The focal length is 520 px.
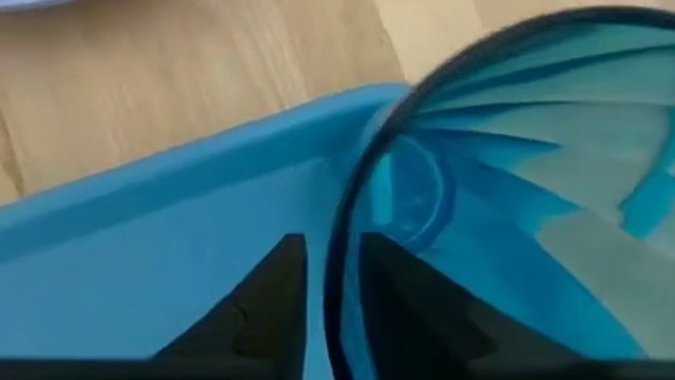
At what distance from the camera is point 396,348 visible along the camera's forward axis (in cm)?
8.3

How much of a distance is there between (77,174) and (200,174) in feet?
0.194

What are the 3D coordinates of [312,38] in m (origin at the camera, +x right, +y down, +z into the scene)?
(-0.013, -0.072, 0.243)

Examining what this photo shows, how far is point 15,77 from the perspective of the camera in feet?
0.723

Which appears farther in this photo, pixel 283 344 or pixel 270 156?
pixel 270 156

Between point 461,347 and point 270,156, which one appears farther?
point 270,156

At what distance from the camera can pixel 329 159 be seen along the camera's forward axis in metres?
0.238

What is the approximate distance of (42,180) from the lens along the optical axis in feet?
0.719

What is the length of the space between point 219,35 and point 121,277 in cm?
12.0

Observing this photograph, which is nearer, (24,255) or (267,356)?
(267,356)

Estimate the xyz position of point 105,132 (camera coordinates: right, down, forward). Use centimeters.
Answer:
(-10.6, -2.6, 22.5)

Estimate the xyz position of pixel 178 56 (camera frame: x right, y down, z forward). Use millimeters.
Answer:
(-75, -63, 233)

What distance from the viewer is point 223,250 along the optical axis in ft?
0.746

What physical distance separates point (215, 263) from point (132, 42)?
0.110 metres

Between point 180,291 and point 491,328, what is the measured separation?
0.181 m

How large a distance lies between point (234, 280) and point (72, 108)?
4.26 inches

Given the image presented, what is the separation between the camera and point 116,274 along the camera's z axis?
219mm

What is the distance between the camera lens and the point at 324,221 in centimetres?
23.5

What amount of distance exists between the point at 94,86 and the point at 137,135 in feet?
0.102

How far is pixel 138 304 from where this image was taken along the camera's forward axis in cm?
22.0

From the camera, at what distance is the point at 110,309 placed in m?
0.218
